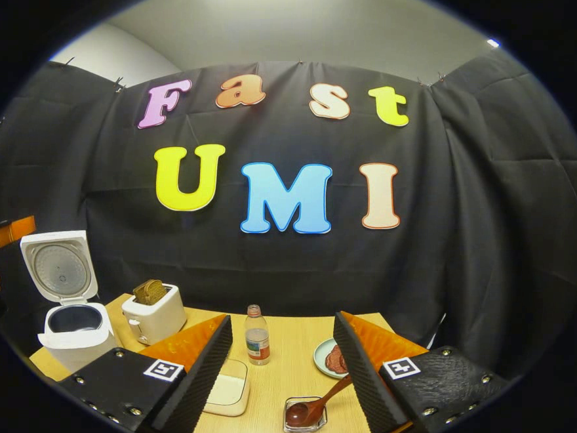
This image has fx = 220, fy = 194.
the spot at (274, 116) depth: 850 mm
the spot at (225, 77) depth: 839 mm
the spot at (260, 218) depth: 829 mm
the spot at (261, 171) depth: 835 mm
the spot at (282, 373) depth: 413 mm
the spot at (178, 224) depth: 814 mm
